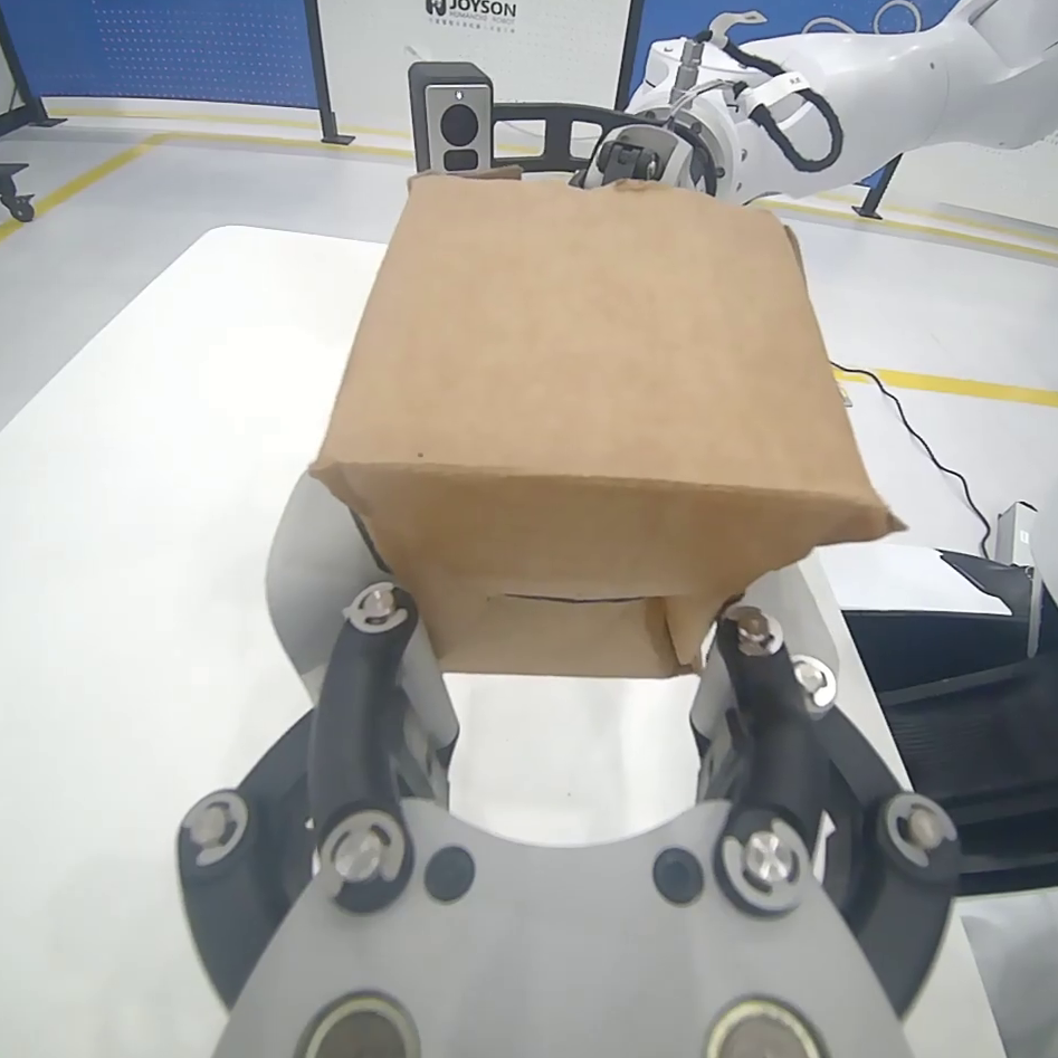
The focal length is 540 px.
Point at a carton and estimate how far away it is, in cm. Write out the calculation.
Position in the image: (581, 367)
Edges: (329, 422), (852, 436)
Apparent size = √((852 - 329)² + (436 - 422)²) = 523 px
True size ≈ 7.4 cm
Depth = focal length × true size / apparent size = 540 × 7.4 / 523 = 7.6 cm
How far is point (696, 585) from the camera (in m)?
0.097
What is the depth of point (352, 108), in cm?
258.9
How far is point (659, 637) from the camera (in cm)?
11.9
